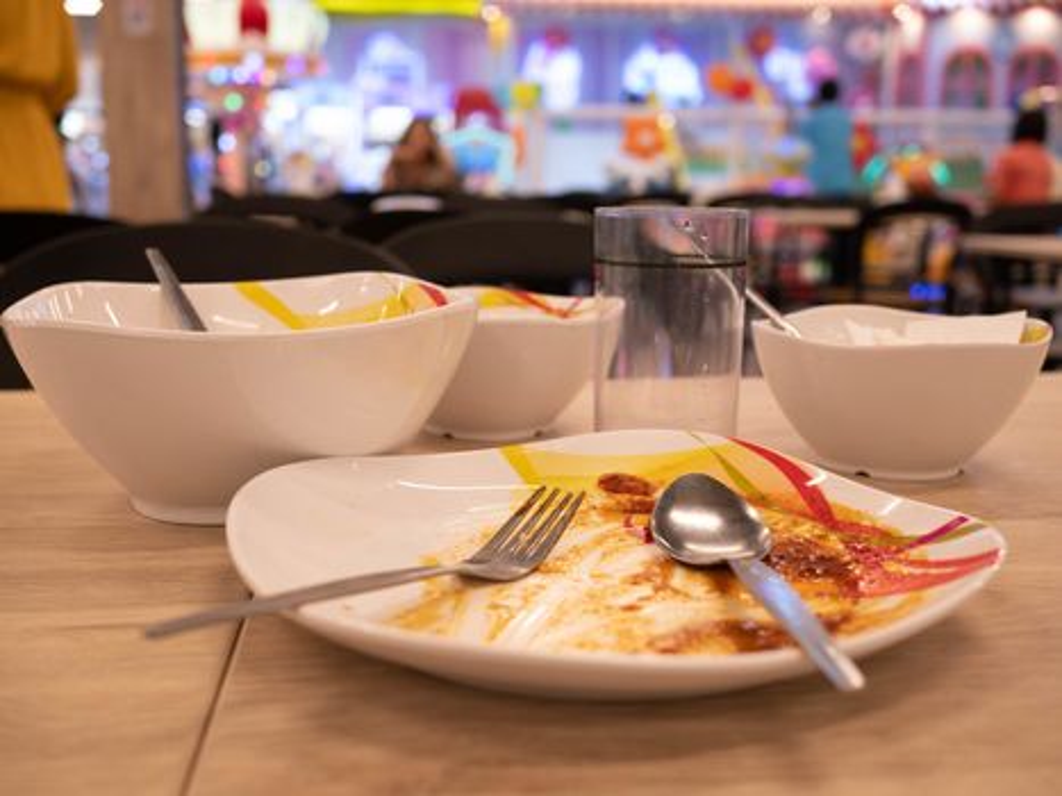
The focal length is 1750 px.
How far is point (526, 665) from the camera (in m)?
0.47
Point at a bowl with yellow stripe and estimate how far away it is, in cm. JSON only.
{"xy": [524, 362], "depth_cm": 76.4}
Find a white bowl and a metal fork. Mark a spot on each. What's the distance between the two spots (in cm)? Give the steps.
White bowl: pixel (894, 392), depth ~ 69.2 cm
Metal fork: pixel (483, 565), depth ~ 54.1 cm
Gap in the image plane ~ 16.8 cm
Depth gap = 69.2 - 54.1 = 15.1 cm
Distance = sqrt(gap in the image plane**2 + depth gap**2) = sqrt(16.8**2 + 15.1**2) = 22.6 cm
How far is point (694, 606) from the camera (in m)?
0.53
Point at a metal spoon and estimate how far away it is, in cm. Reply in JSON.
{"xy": [742, 544], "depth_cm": 56.3}
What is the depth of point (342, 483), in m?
0.61
